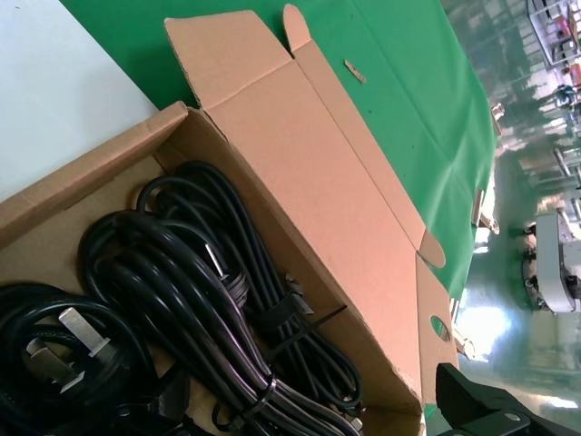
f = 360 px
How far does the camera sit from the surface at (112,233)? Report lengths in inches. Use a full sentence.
The surface at (112,233) sits 6.8 in from the camera.
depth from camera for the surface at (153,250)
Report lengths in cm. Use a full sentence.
From the lens, the surface at (153,250) is about 16.2 cm away.
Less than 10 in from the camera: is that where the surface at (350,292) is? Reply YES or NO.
YES
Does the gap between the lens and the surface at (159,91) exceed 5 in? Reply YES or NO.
YES
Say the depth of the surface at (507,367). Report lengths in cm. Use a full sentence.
In camera coordinates, the surface at (507,367) has a depth of 246.5 cm.
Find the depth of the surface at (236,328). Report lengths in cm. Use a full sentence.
Seen from the camera, the surface at (236,328) lies at a depth of 16.9 cm.
